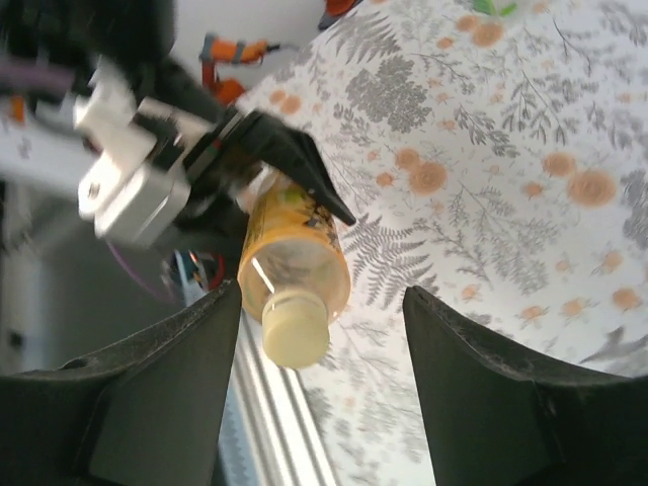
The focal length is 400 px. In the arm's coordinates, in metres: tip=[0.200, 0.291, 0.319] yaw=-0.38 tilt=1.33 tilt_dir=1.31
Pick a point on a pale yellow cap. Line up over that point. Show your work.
Pale yellow cap: at (296, 314)
Spot straight below the gripper: (457, 376)
Error right in the image ≈ -0.022 m
Error up in the image ≈ -0.001 m
Image right, in the arm's axes = (cos(yaw), sin(yaw)) = (cos(-0.38), sin(-0.38)) = (0.929, -0.371)
Image up, in the arm's axes = (-sin(yaw), cos(yaw)) = (0.371, 0.929)
Move = error right · image right + error up · image up = -0.022 · (0.929, -0.371) + (-0.001) · (0.371, 0.929) = (-0.021, 0.007) m
Goal = tip + move = (0.200, 0.291) + (-0.021, 0.007) = (0.179, 0.298) m
Length of the move = √((-0.021)² + 0.007²) = 0.022 m
Lined up to begin with (within 0.02 m)? 0.022 ≥ 0.02, so no
